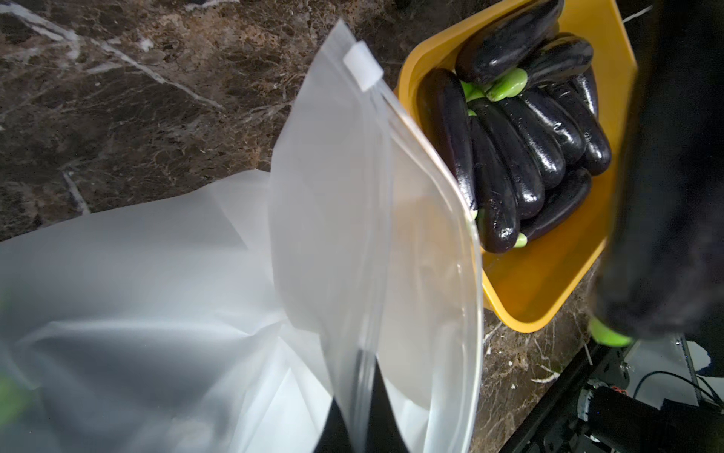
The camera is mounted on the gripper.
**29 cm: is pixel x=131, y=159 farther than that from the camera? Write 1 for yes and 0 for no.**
0

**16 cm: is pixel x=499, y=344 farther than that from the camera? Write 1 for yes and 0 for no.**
1

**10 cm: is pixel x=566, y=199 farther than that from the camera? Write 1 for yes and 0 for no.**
1

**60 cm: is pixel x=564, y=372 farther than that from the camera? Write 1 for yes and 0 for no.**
0

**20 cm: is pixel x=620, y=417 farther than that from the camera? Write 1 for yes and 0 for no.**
1

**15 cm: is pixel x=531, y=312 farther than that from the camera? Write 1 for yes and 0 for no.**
1

